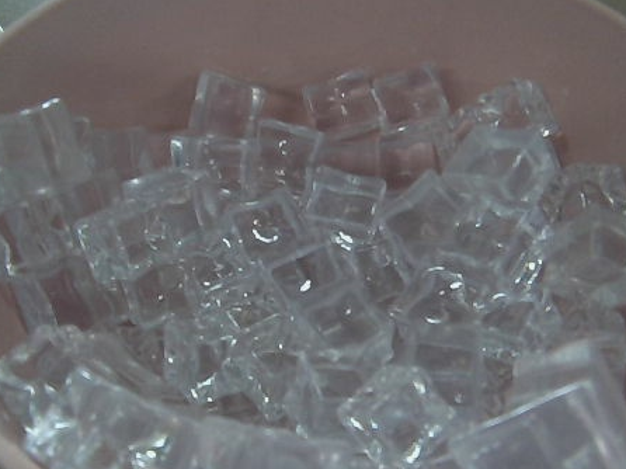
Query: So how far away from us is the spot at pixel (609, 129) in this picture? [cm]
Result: 20.2 cm
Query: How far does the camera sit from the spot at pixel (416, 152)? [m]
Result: 0.226 m
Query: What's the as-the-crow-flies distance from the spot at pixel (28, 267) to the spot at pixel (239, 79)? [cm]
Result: 10.9 cm
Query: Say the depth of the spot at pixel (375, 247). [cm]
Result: 20.8 cm
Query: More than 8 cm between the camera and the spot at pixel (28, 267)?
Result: yes
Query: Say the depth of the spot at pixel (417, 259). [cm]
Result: 20.3 cm
